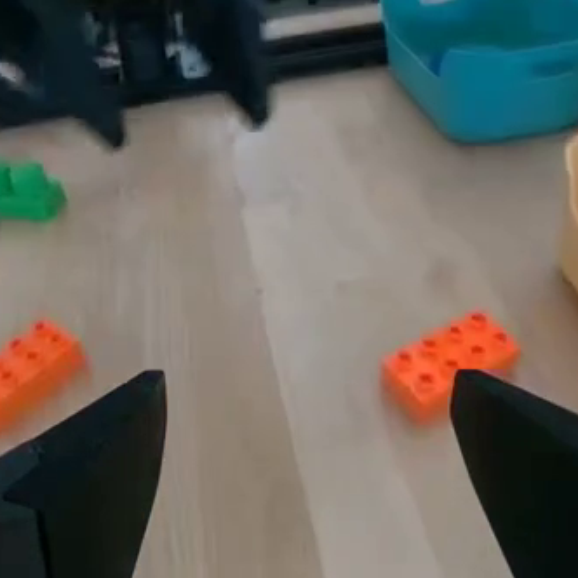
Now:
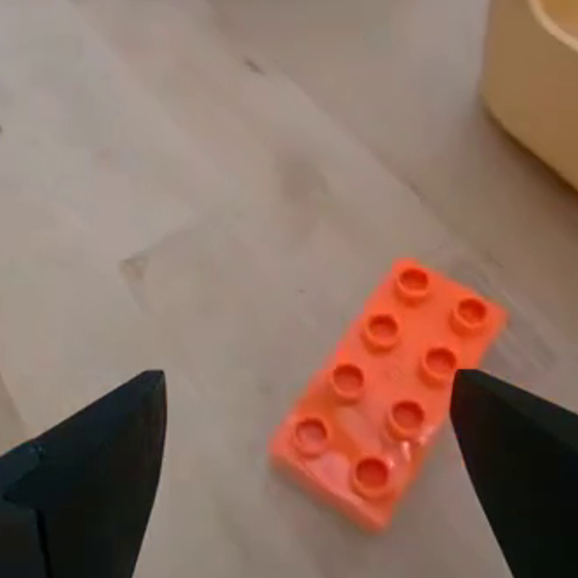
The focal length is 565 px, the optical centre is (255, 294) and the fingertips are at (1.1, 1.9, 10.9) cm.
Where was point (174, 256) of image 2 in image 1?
[360, 287]
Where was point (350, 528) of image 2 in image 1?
[408, 417]
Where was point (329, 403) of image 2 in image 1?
[418, 351]
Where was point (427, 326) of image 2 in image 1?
[477, 337]
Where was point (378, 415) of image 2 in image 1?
[439, 361]
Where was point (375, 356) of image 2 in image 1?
[447, 341]
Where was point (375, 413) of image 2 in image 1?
[437, 360]
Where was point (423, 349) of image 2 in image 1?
[471, 345]
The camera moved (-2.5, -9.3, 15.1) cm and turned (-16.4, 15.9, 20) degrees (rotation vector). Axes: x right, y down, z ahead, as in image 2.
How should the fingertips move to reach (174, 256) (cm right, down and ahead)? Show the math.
Same point in image 1: (360, 287)
Lens distortion: small
Corrected for the turn = (360, 287) rotated by (16.4, -15.9, -20) degrees = (167, 114)
Parallax in y = 114 − 256 = -142 px
Pixels from centre = 114 − 294 = -180 px
Depth = (focal length × move down − pixels from centre × move ahead) / parallax = (565 × (-9.3) − (-180) × 15.1) / (-142) = (-5254.5 − (-2718)) / (-142) = -2536.5 / (-142) = 17.9 cm
Right of the camera = (x − centre x) × depth / focal length = (174 − 255) × 17.9 / 565 = -2.6 cm
Down from the camera = (y − centre y) × depth / focal length = (256 − 294) × 17.9 / 565 = -1.2 cm
Offset = (right, down, depth) − fingertips = (-2.6, -1.2, 17.9) − (1.1, 1.9, 10.9) = (-3.7, -3.1, 7.0) cm
Would the fingertips close on that exact spot? no
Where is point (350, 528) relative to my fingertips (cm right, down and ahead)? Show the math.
Same point in image 1: (408, 417)
Lens distortion: small
Corrected for the turn = (408, 417) rotated by (16.4, -15.9, -20) degrees = (252, 224)
Parallax in y = 224 − 528 = -304 px
Pixels from centre = 224 − 294 = -70 px
Depth = (focal length × move down − pixels from centre × move ahead) / parallax = (565 × (-9.3) − (-70) × 15.1) / (-304) = (-5254.5 − (-1057)) / (-304) = -4197.5 / (-304) = 13.8 cm
Right of the camera = (x − centre x) × depth / focal length = (350 − 255) × 13.8 / 565 = 2.3 cm
Down from the camera = (y − centre y) × depth / focal length = (528 − 294) × 13.8 / 565 = 5.7 cm
Offset = (right, down, depth) − fingertips = (2.3, 5.7, 13.8) − (1.1, 1.9, 10.9) = (1.2, 3.8, 2.9) cm
Would the fingertips close on that exact spot? no
